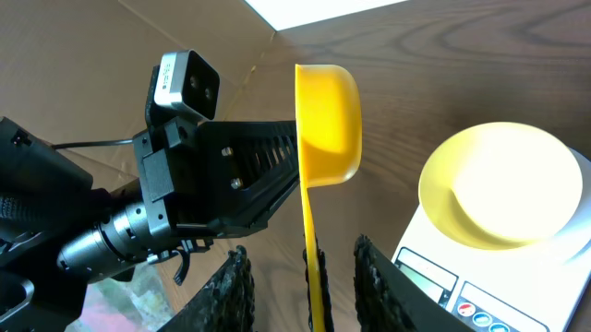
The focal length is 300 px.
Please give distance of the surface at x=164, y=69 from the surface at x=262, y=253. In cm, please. Around 41.0 centimetres.
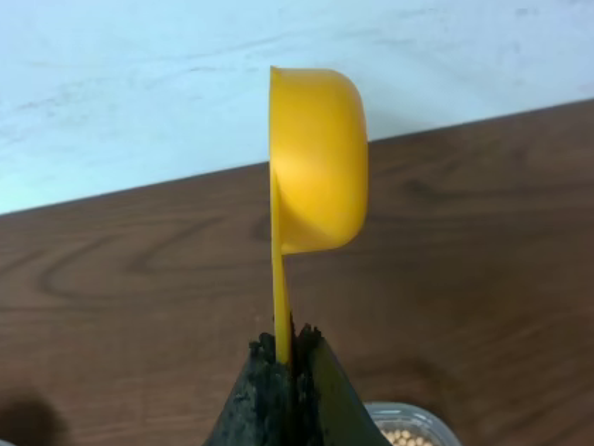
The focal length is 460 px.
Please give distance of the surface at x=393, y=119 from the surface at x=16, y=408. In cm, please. Around 47.7 centimetres.
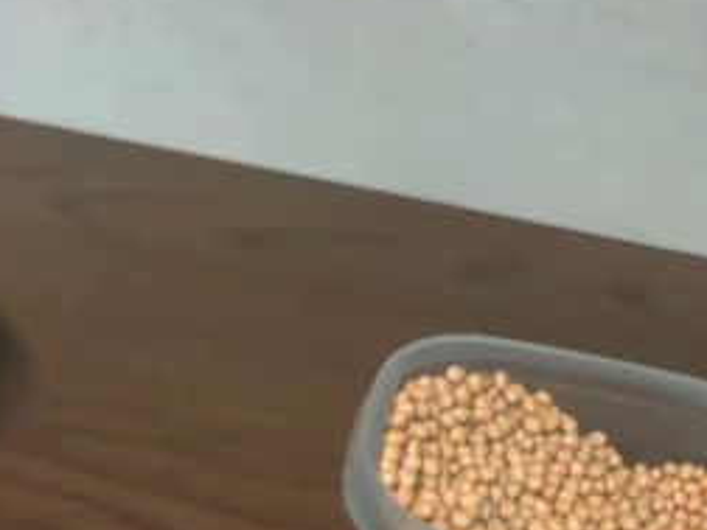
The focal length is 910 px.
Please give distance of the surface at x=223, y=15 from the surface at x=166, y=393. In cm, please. Around 28.7 centimetres.
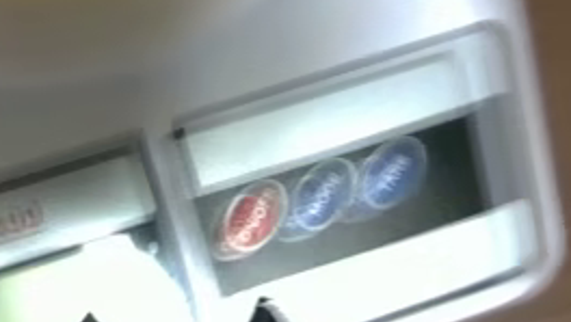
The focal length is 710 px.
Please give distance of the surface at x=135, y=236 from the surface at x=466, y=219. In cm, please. Around 7.0 centimetres.
